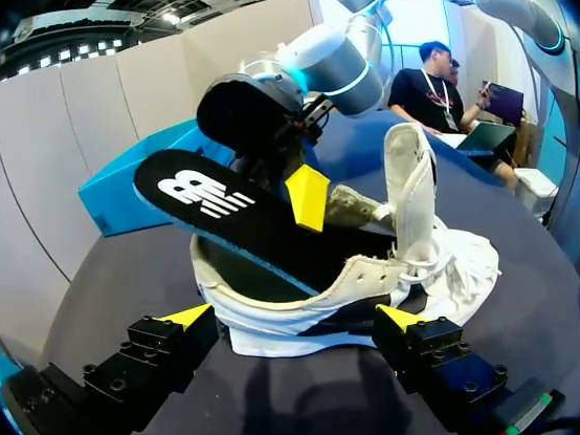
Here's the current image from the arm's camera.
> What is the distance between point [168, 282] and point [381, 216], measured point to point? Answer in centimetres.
Around 28.3 centimetres, point to point.
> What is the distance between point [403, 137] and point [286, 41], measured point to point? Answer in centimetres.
Around 228.5 centimetres, point to point.
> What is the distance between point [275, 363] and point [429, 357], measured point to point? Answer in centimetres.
Around 15.9 centimetres, point to point.
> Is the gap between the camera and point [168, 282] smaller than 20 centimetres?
no
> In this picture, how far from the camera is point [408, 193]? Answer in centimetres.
Roughly 10.4 centimetres from the viewpoint.
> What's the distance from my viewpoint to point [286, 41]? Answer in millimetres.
1667 millimetres from the camera.
